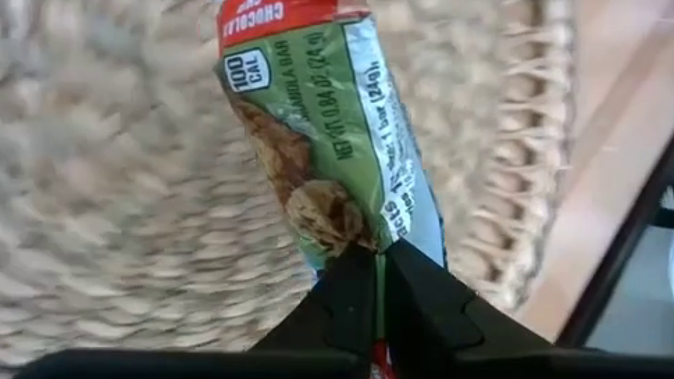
From where the picture was taken, the surface at 598,34 is about 10 in away.
The surface at 127,183 appears at a camera distance of 5 in.
The distance of the surface at 607,61 from the surface at 7,247 is about 12 in.
From where the picture was taken, the surface at 263,29 is about 3 in away.
The surface at 7,247 has a depth from the camera of 4 in.
